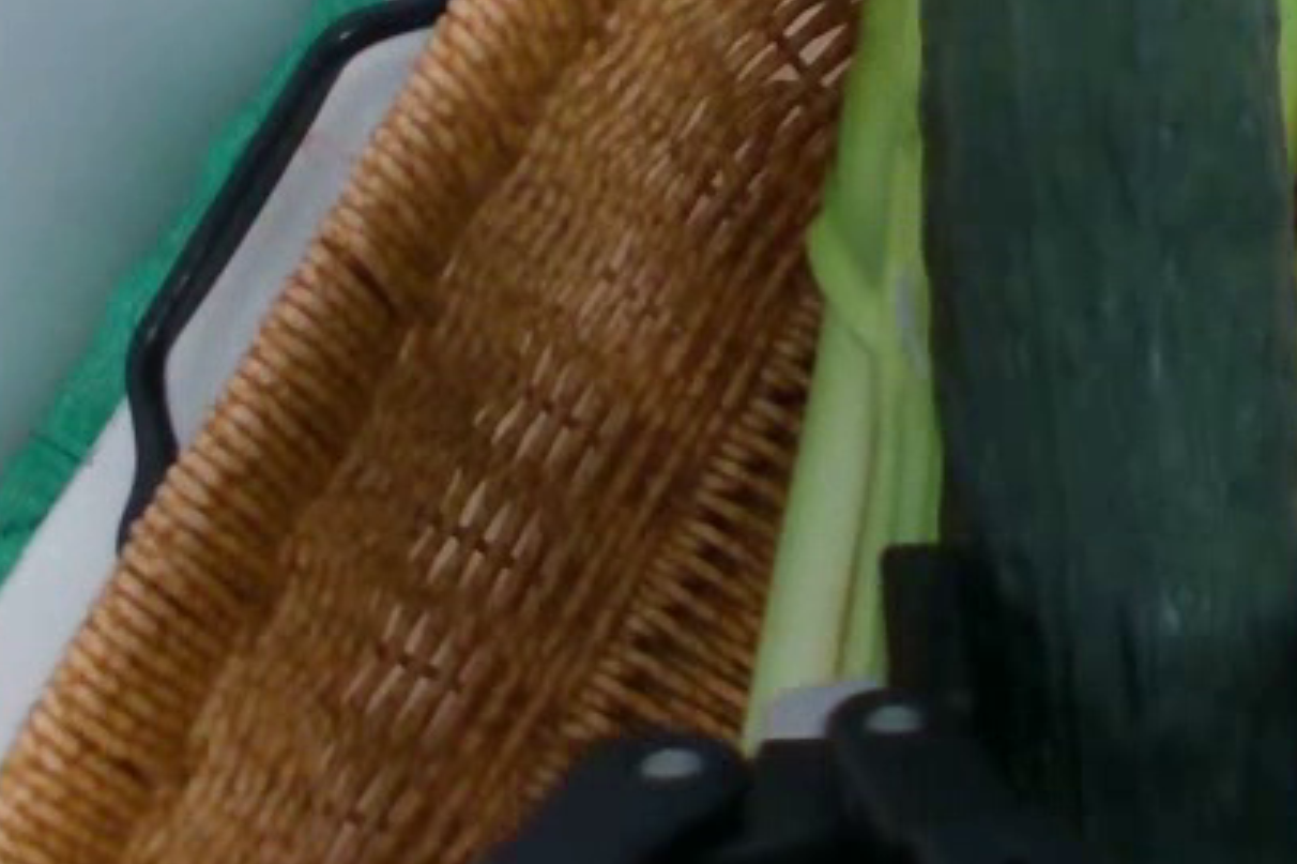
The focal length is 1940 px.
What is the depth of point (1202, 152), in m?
0.168
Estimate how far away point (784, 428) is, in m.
0.307
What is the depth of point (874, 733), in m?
0.143
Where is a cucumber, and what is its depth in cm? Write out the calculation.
Location: (1105, 155)
Opposite edges: (933, 319), (1295, 295)
Apparent size = √((1295 − 933)² + (319 − 295)²) = 363 px
True size ≈ 3.3 cm
Depth = focal length × true size / apparent size = 1940 × 3.3 / 363 = 17.6 cm
